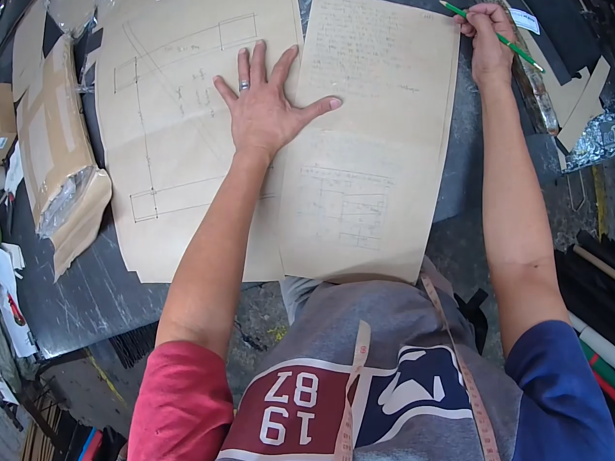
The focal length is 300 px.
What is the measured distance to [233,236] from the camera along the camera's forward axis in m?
0.325

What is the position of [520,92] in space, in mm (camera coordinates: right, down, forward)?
(324, -223, 340)

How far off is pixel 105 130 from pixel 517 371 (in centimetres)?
70.5

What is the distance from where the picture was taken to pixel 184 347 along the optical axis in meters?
0.244

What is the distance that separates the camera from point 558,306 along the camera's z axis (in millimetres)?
212

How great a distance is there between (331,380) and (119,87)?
1.860ft

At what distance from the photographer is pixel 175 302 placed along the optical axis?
0.267 meters

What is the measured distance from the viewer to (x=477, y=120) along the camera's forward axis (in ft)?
1.226

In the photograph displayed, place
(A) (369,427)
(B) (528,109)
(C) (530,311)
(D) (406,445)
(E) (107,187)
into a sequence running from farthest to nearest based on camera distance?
(E) (107,187) → (B) (528,109) → (C) (530,311) → (A) (369,427) → (D) (406,445)

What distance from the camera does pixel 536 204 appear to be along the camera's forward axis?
27.3cm

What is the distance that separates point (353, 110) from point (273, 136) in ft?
0.388

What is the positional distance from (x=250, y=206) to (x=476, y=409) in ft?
1.049

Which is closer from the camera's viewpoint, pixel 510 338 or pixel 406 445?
pixel 406 445

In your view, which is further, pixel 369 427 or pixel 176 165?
pixel 176 165

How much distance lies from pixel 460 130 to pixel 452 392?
1.156ft

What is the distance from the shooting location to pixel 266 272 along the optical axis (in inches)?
18.68

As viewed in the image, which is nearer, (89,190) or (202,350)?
(202,350)

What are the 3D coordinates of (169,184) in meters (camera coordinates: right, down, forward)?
(-0.232, -0.079, 0.465)

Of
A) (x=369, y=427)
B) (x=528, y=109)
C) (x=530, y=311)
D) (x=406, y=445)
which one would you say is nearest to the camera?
(x=406, y=445)

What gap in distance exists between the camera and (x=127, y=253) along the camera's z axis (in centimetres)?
50.5

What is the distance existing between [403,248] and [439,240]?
0.942 metres

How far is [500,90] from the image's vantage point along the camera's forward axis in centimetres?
29.4

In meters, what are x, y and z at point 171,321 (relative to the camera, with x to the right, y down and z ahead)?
(-0.131, 0.085, 0.257)
